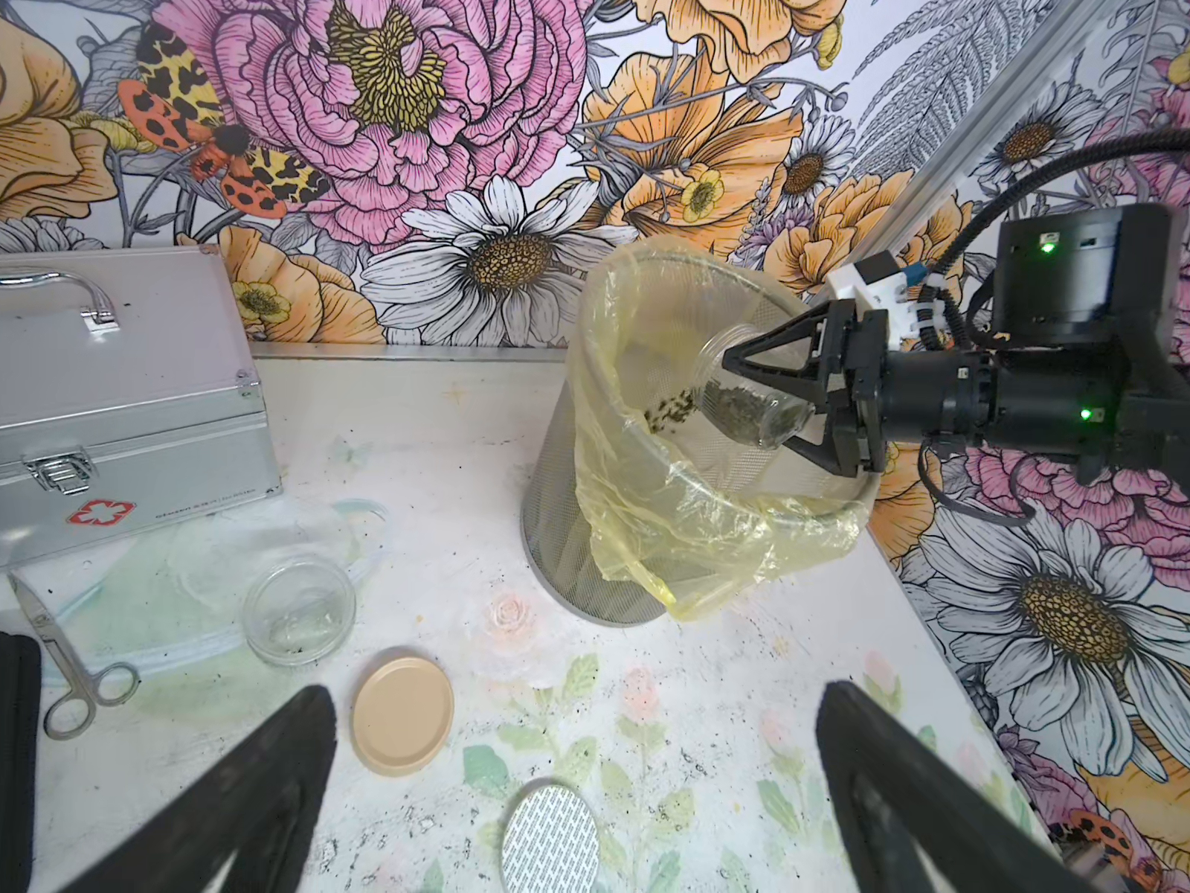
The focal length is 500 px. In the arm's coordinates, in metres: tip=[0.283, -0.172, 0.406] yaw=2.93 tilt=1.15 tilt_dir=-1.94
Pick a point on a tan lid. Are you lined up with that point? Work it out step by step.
Tan lid: pixel (403, 708)
Going straight down, the gripper lands at: (420, 811)
Gap right in the picture ≈ -0.027 m
Gap up in the picture ≈ 0.066 m
Picture right, in the arm's axes = (cos(yaw), sin(yaw)) = (cos(2.93), sin(2.93)) = (-0.978, 0.210)
Picture up, in the arm's axes = (-sin(yaw), cos(yaw)) = (-0.210, -0.978)
Move = gap right × picture right + gap up × picture up = -0.027 × (-0.978, 0.210) + 0.066 × (-0.210, -0.978) = (0.013, -0.070) m
New position = tip + move = (0.283, -0.172) + (0.013, -0.070) = (0.296, -0.242) m
Length of the move = √(0.013² + (-0.070)²) = 0.071 m
Lined up (within 0.02 m)? 0.071 ≥ 0.02, so no
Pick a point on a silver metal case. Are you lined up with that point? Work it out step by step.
Silver metal case: pixel (76, 414)
Going straight down, the gripper lands at: (420, 811)
Gap right in the picture ≈ -0.265 m
Gap up in the picture ≈ 0.188 m
Picture right, in the arm's axes = (cos(yaw), sin(yaw)) = (cos(2.93), sin(2.93)) = (-0.978, 0.210)
Picture up, in the arm's axes = (-sin(yaw), cos(yaw)) = (-0.210, -0.978)
Move = gap right × picture right + gap up × picture up = -0.265 × (-0.978, 0.210) + 0.188 × (-0.210, -0.978) = (0.220, -0.240) m
New position = tip + move = (0.283, -0.172) + (0.220, -0.240) = (0.503, -0.412) m
Length of the move = √(0.220² + (-0.240)²) = 0.326 m
Lined up (within 0.02 m)? 0.326 ≥ 0.02, so no
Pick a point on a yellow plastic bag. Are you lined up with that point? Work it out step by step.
Yellow plastic bag: pixel (711, 516)
Going straight down, the gripper lands at: (420, 811)
Gap right in the picture ≈ 0.131 m
Gap up in the picture ≈ 0.134 m
Picture right, in the arm's axes = (cos(yaw), sin(yaw)) = (cos(2.93), sin(2.93)) = (-0.978, 0.210)
Picture up, in the arm's axes = (-sin(yaw), cos(yaw)) = (-0.210, -0.978)
Move = gap right × picture right + gap up × picture up = 0.131 × (-0.978, 0.210) + 0.134 × (-0.210, -0.978) = (-0.156, -0.104) m
New position = tip + move = (0.283, -0.172) + (-0.156, -0.104) = (0.127, -0.276) m
Length of the move = √((-0.156)² + (-0.104)²) = 0.187 m
Lined up (within 0.02 m)? 0.187 ≥ 0.02, so no
